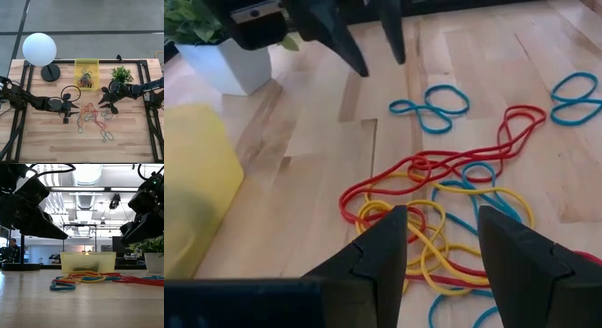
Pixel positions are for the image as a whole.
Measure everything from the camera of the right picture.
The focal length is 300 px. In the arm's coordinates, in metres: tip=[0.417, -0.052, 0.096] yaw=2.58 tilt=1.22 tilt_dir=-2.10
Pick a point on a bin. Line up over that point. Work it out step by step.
Bin: pixel (168, 197)
Where the gripper would land: (447, 314)
Offset right in the image ≈ -0.165 m
Offset up in the image ≈ 0.053 m
Image right, in the arm's axes = (cos(yaw), sin(yaw)) = (cos(2.58), sin(2.58)) = (-0.846, 0.533)
Image up, in the arm's axes = (-sin(yaw), cos(yaw)) = (-0.533, -0.846)
Move = offset right * image right + offset up * image up = -0.165 * (-0.846, 0.533) + 0.053 * (-0.533, -0.846) = (0.111, -0.133) m
Goal = tip + move = (0.417, -0.052) + (0.111, -0.133) = (0.528, -0.185) m
Length of the move = sqrt(0.111^2 + (-0.133)^2) = 0.173 m
Lined up before the move (within 0.02 m)? 0.173 >= 0.02, so no
